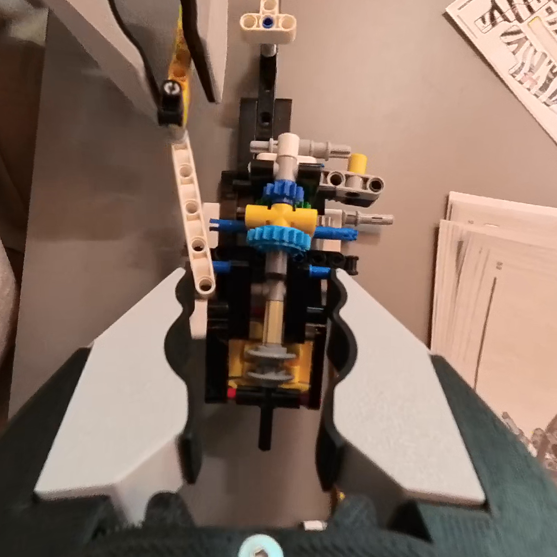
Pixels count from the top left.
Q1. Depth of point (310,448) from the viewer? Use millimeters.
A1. 171 mm

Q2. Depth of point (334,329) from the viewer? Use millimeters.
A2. 106 mm

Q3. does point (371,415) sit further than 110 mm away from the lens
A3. no

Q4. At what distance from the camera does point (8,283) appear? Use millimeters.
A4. 170 mm

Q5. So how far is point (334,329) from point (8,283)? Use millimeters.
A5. 158 mm

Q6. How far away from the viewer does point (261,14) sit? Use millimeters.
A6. 162 mm

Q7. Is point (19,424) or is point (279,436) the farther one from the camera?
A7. point (279,436)

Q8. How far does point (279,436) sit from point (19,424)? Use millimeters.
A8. 123 mm

